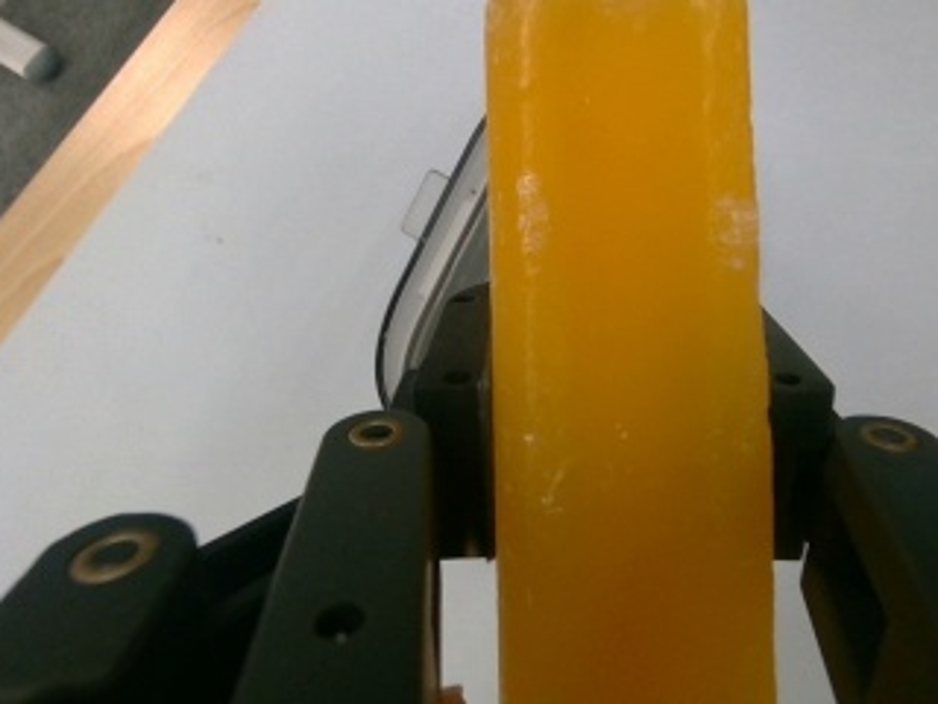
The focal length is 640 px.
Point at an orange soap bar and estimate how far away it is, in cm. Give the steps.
Position in the image: (628, 344)
Opposite edges: (492, 355), (765, 348)
Span in pixels = √((765 - 492)² + (355 - 348)²) = 273 px
True span ≈ 3.3 cm
Distance from the camera = focal length × true span / span in pixels = 640 × 3.3 / 273 = 7.7 cm
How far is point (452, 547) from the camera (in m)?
0.085
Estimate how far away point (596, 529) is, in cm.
7.4
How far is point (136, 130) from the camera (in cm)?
30.3
